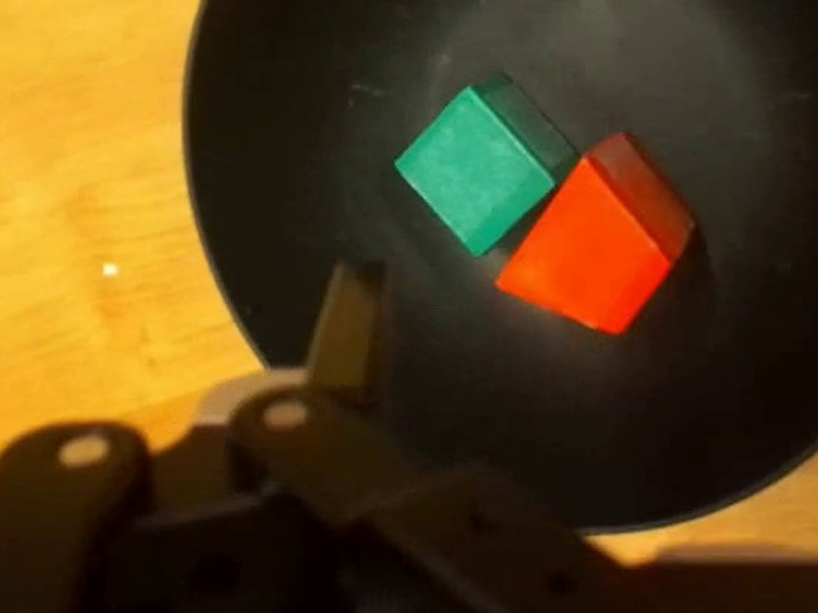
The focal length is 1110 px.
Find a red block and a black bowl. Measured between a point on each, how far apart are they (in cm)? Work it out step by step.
Red block: at (599, 239), depth: about 25.7 cm
Black bowl: at (580, 431), depth: about 28.1 cm
Difference across the image: about 4.9 cm
Depth difference = 28.1 - 25.7 = 2.4 cm
Distance = sqrt(difference across the image^2 + depth difference^2) = sqrt(4.9^2 + 2.4^2) = 5.5 cm
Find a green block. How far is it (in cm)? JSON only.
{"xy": [482, 166], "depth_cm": 27.2}
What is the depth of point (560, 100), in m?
0.294
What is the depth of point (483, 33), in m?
0.295
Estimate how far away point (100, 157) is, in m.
0.363
